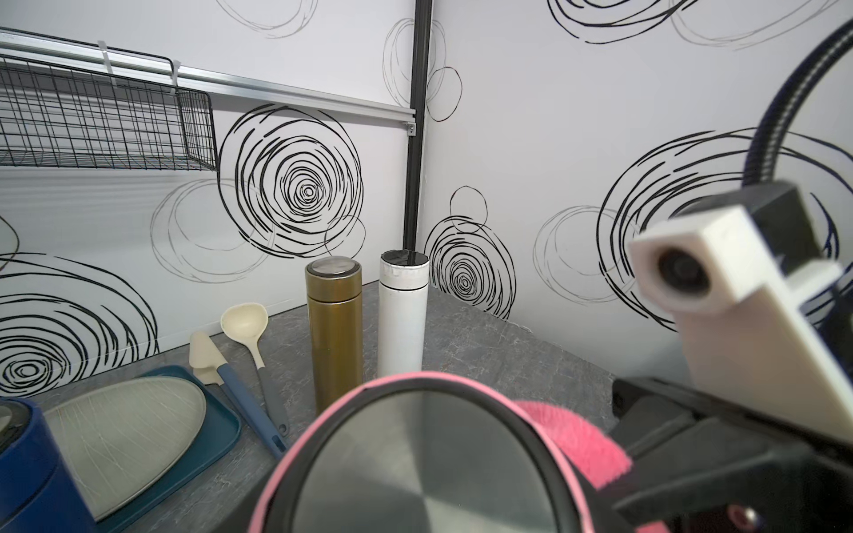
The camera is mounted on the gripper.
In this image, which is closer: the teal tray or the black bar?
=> the teal tray
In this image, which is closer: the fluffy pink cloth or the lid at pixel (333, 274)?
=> the fluffy pink cloth
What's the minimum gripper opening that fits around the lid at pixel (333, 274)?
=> 6.0 centimetres
